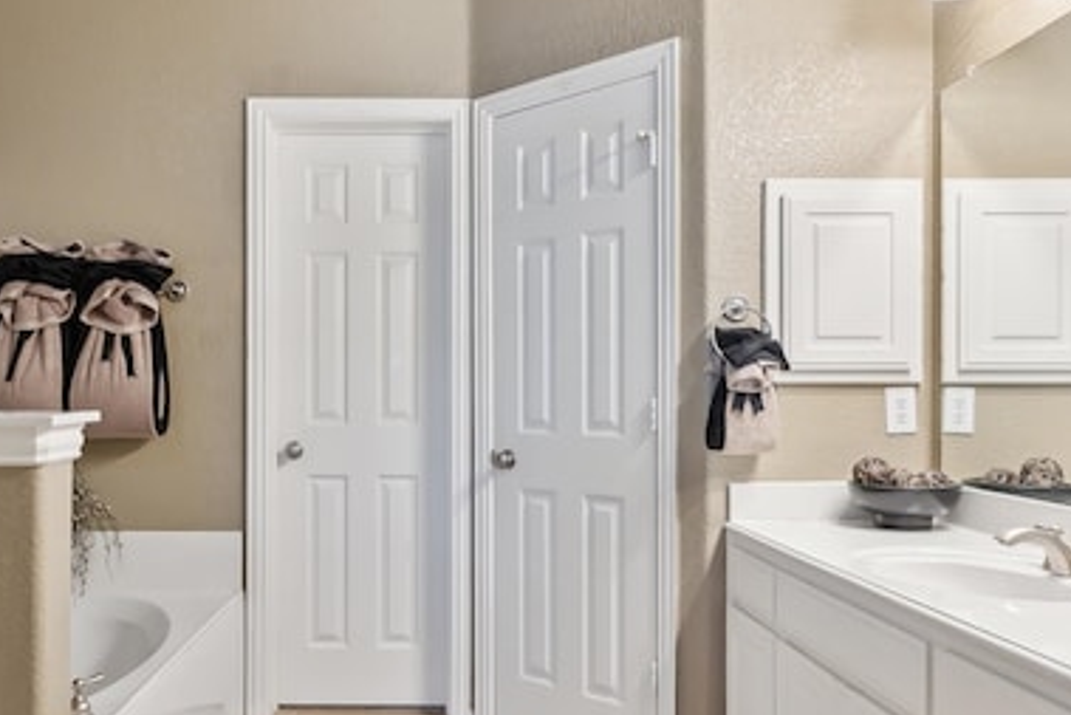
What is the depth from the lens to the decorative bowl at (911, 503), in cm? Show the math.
Opposite edges: (851, 496), (959, 499)
Actual size parallel to the image plane ≈ 27.0 cm
Size in pixels = √((959 − 851)² + (499 − 496)²) = 108 px
Focal length ≈ 990 px
Depth = focal length × actual size / size in pixels = 990 × 27.0 / 108 = 247.5 cm
